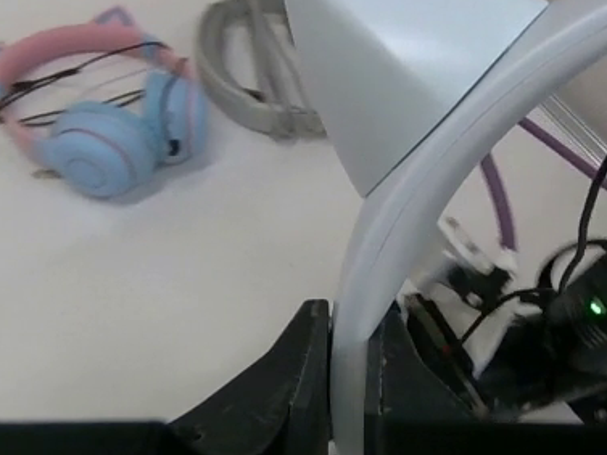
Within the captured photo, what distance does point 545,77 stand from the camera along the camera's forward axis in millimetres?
103

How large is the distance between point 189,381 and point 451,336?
266 mm

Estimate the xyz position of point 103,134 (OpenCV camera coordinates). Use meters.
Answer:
(-0.160, -0.075, 0.538)

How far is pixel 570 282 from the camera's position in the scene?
12.61 inches

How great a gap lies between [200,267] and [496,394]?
0.316 meters

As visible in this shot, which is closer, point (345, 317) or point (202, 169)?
point (345, 317)

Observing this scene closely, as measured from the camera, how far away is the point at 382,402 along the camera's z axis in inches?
3.43

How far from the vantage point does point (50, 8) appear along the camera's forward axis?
0.701 meters

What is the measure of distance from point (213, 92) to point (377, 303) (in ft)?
1.867

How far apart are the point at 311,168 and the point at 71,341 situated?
0.924 ft

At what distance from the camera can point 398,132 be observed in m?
0.115

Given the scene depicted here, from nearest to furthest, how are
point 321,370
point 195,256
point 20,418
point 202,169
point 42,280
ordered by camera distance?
1. point 321,370
2. point 20,418
3. point 42,280
4. point 195,256
5. point 202,169

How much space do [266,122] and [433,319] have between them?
14.77 inches

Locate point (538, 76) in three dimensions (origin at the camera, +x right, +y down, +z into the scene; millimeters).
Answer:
(39, -25, 103)

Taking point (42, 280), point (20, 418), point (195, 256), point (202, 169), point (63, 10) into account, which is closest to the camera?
point (20, 418)

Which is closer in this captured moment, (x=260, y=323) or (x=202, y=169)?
(x=260, y=323)

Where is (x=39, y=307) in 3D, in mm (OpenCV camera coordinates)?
(-207, 64, 524)

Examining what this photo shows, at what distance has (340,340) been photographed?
0.394 ft

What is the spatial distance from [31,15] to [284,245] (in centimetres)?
36.3

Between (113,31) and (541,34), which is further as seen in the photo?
(113,31)

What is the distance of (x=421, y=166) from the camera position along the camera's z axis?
11.1 centimetres

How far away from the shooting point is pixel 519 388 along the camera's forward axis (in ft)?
1.096

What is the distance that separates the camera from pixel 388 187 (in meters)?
0.116
